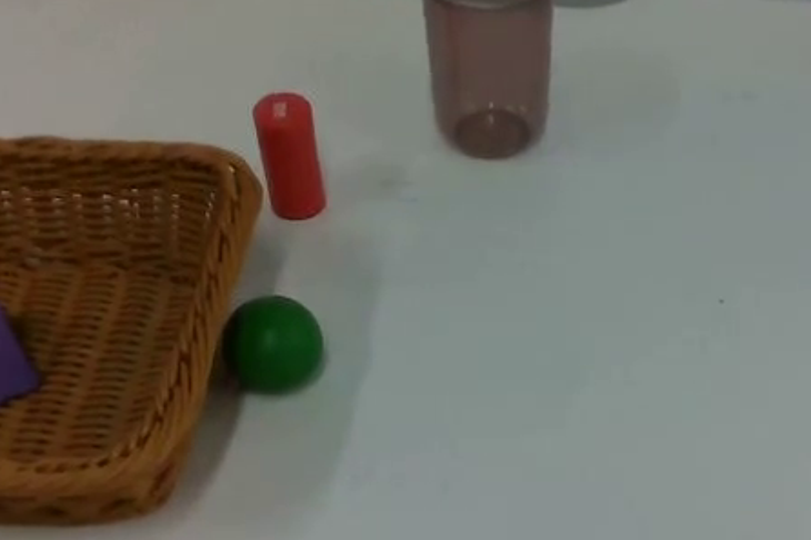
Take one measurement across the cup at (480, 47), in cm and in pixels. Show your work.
True span ≈ 6.4 cm
Opposite edges: (428, 47), (550, 47)
Apparent span = 550 − 428 = 122 px
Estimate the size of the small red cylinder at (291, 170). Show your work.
True span ≈ 6.6 cm
Opposite edges: (279, 94), (299, 218)
Apparent span = √((299 − 279)² + (218 − 94)²) = 126 px
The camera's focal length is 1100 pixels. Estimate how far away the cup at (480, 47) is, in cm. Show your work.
Distance from the camera = focal length × true span / apparent span = 1100 × 6.4 / 122 = 57.7 cm
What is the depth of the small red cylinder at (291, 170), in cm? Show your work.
Distance from the camera = focal length × true span / apparent span = 1100 × 6.6 / 126 = 57.6 cm
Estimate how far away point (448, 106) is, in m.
0.60
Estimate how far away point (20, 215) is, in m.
0.55
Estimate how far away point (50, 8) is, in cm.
74.6
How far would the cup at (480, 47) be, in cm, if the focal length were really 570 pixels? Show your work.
Distance from the camera = focal length × true span / apparent span = 570 × 6.4 / 122 = 29.9 cm
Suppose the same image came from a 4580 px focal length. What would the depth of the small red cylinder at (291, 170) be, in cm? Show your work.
Distance from the camera = focal length × true span / apparent span = 4580 × 6.6 / 126 = 239.9 cm
